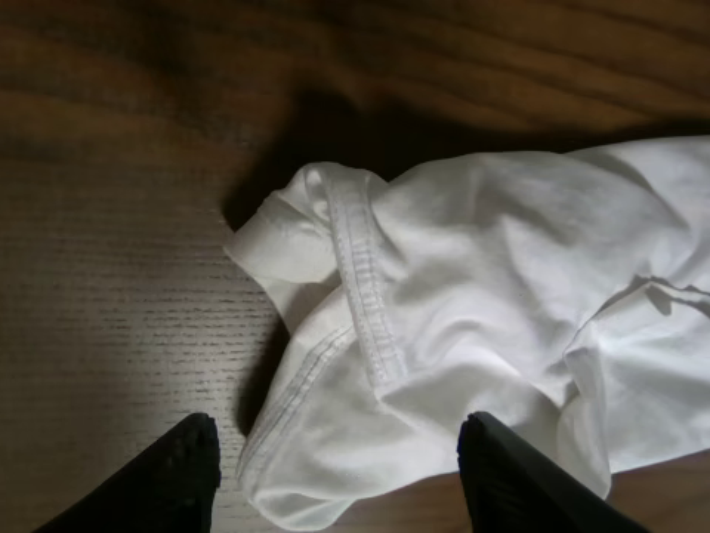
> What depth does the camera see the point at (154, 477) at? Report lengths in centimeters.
Around 6.5 cm.
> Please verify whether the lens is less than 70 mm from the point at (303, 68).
no
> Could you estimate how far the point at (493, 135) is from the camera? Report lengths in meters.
0.181 m.
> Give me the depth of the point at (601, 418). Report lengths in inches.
Maybe 8.4 in.
